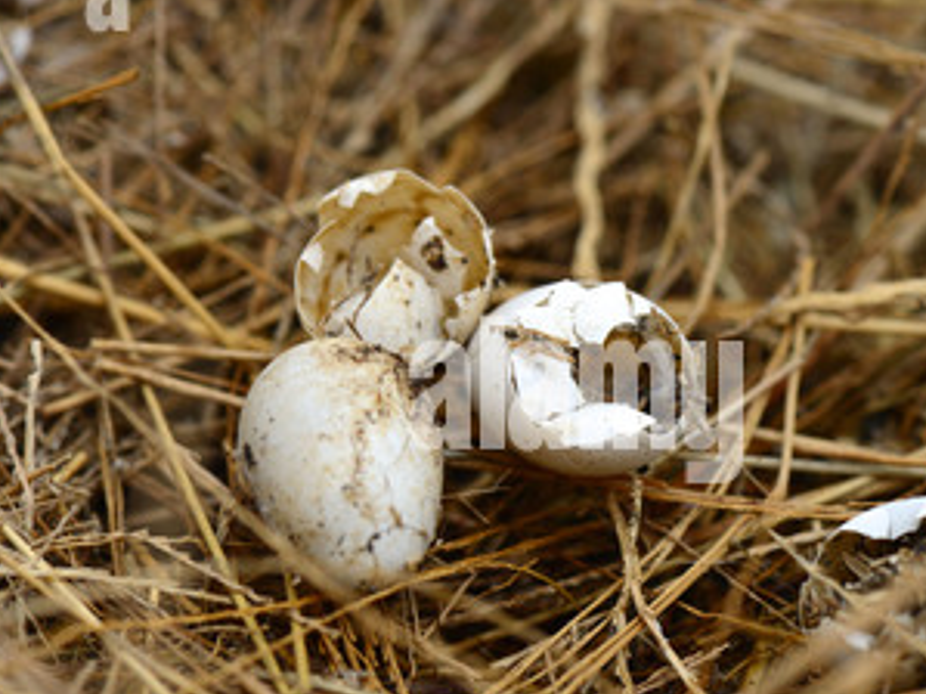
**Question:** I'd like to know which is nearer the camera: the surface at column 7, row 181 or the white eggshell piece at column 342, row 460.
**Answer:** white eggshell piece at column 342, row 460

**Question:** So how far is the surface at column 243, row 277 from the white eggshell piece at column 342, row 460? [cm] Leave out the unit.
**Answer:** 7.8

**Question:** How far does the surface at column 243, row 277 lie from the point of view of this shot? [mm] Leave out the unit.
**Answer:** 321

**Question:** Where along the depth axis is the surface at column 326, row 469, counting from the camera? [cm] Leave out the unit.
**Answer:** 25.6

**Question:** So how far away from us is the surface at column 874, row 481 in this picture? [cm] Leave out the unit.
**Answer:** 29.5

